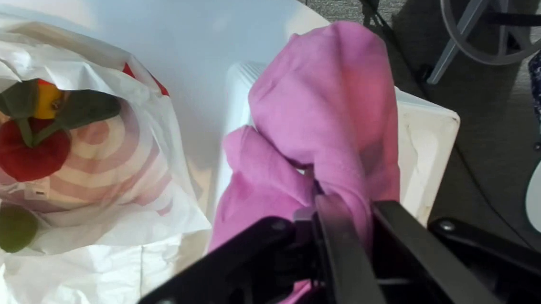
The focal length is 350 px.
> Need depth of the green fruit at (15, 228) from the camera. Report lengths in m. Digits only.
0.500
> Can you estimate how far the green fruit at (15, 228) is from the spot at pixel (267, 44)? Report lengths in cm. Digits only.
44.5
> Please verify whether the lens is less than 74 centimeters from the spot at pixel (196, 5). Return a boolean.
True
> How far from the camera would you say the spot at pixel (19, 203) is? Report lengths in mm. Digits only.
527
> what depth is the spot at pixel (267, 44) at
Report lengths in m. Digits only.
0.517
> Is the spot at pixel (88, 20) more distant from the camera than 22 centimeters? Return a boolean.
True
